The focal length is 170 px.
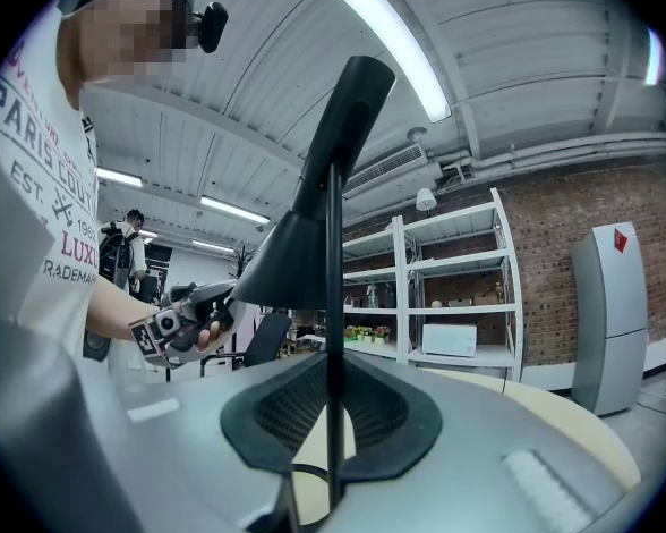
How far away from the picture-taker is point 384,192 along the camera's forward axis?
217.9 cm

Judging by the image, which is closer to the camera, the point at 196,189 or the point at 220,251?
the point at 196,189

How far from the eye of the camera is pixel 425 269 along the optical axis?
60.01 inches

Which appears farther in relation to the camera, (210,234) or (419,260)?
(210,234)

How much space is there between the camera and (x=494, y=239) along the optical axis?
1.477m

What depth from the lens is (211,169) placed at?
2.081 metres

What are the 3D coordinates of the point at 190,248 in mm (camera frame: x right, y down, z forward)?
(-4783, -618, 4805)

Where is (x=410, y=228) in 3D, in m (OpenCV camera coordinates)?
(0.792, -0.392, 1.641)

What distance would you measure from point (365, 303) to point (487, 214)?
186.5 cm

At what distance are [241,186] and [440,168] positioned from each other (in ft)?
9.504

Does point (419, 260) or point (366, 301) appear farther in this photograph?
point (366, 301)

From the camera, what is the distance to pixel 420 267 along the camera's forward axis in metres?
1.471

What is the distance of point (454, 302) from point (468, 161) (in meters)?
1.562

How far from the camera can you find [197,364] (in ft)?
6.924

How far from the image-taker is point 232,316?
0.217m

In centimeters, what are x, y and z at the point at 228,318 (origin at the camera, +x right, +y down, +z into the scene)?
(-14.6, 7.1, 21.1)

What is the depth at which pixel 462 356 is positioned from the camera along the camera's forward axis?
3.528 ft

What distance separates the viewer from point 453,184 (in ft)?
5.917

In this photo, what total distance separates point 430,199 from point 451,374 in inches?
60.33

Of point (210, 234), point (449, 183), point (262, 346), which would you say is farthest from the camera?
point (210, 234)

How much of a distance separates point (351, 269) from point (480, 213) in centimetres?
196.5

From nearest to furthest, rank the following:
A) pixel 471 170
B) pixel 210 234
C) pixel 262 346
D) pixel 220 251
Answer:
pixel 262 346 → pixel 471 170 → pixel 210 234 → pixel 220 251

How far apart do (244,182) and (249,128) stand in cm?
103.4
